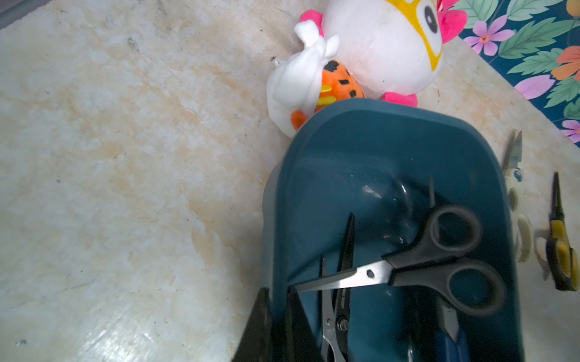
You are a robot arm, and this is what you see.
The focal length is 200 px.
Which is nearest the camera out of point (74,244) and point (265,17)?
Point (74,244)
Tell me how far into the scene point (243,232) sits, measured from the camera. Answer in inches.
6.6 in
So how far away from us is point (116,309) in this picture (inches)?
5.3 in
